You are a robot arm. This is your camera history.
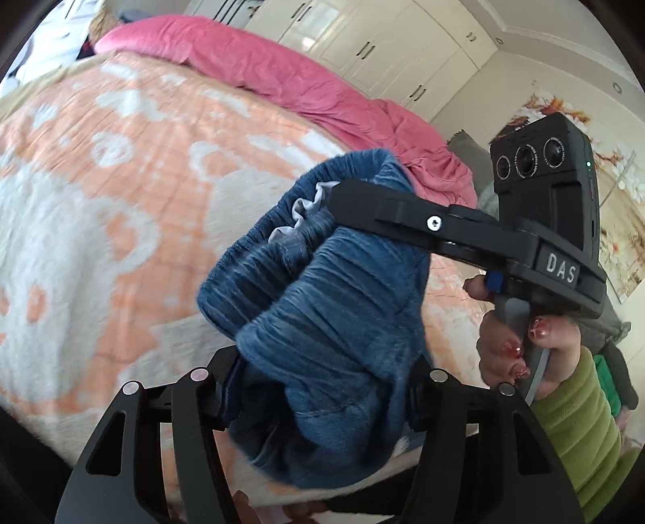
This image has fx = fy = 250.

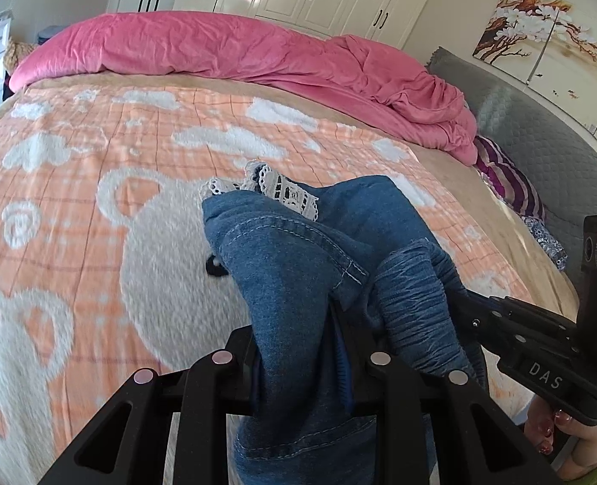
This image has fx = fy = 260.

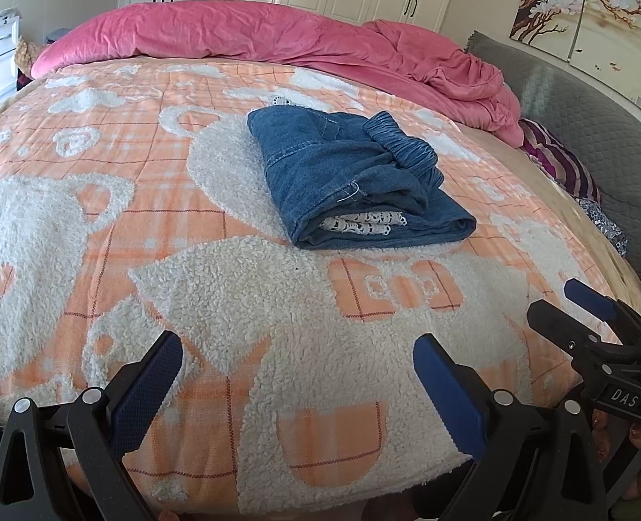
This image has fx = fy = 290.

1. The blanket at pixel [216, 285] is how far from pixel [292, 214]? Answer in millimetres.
The distance of pixel [292, 214] from the blanket at pixel [216, 285] is about 61 millimeters.
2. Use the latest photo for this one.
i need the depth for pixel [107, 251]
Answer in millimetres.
From the lens, pixel [107, 251] is about 139 millimeters away.
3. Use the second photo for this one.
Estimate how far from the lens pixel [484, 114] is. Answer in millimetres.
The depth of pixel [484, 114] is 1199 millimeters.
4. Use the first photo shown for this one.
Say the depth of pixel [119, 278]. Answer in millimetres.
The distance from the camera to pixel [119, 278] is 133 millimeters.
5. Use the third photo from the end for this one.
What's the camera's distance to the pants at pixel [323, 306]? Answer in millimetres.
The distance from the camera to the pants at pixel [323, 306] is 86 millimeters.
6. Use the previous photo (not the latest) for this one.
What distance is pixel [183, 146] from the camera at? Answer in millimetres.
The distance between the lens and pixel [183, 146] is 323 millimeters.
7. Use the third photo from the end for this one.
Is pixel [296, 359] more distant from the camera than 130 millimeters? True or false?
false
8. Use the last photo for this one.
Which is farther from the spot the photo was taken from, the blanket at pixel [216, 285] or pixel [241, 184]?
Given the blanket at pixel [216, 285] and pixel [241, 184], the farther one from the lens is pixel [241, 184].
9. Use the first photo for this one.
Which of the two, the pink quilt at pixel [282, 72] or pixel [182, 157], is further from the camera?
In terms of distance to the camera, between the pink quilt at pixel [282, 72] and pixel [182, 157] the larger belongs to the pink quilt at pixel [282, 72].
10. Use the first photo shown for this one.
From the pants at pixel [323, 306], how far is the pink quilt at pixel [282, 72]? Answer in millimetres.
Between the pants at pixel [323, 306] and the pink quilt at pixel [282, 72], the distance is 823 millimeters.
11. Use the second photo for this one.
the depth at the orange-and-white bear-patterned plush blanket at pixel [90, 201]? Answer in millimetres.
Looking through the camera, the orange-and-white bear-patterned plush blanket at pixel [90, 201] is about 208 millimeters away.
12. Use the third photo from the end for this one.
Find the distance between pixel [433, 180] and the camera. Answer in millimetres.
Relative to the camera, pixel [433, 180] sits at a depth of 861 millimeters.
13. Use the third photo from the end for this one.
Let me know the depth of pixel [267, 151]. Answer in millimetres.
Seen from the camera, pixel [267, 151] lies at a depth of 387 millimeters.
